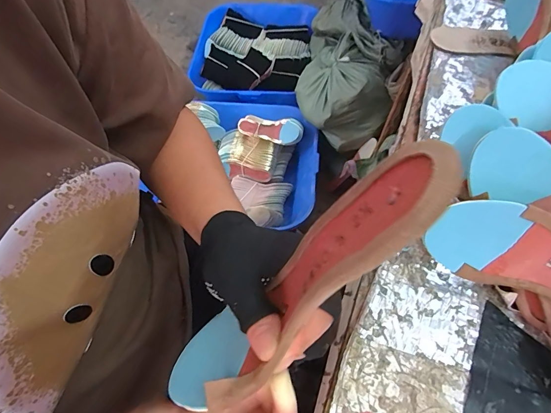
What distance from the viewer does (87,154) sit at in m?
0.229

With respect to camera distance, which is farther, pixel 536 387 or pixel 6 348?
pixel 536 387

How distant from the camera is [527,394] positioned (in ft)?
0.883

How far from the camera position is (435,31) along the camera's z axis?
537mm

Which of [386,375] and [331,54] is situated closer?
[386,375]

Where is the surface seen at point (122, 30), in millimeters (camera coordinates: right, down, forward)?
(-124, -140, 281)

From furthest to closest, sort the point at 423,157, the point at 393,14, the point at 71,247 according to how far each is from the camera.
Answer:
the point at 393,14, the point at 71,247, the point at 423,157

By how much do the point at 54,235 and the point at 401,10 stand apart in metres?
1.069

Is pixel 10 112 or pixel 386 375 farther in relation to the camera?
pixel 386 375

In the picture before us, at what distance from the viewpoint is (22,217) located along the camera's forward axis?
200 millimetres

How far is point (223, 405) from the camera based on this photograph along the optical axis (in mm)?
174

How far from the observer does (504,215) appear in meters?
0.281

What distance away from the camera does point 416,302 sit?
30.9cm

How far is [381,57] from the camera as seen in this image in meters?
1.142

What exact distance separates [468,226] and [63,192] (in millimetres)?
300

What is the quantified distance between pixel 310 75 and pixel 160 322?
3.388 ft

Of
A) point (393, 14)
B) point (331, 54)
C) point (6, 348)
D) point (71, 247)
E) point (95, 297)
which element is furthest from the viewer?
point (331, 54)

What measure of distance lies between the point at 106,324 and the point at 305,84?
1.046m

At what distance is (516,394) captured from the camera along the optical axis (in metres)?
0.268

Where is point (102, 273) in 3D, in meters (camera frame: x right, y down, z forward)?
(-0.132, 0.051, 0.248)

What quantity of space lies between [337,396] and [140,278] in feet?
0.774

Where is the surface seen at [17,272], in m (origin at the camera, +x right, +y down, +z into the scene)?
(-0.160, 0.041, 0.199)

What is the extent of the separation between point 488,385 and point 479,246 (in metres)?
0.109
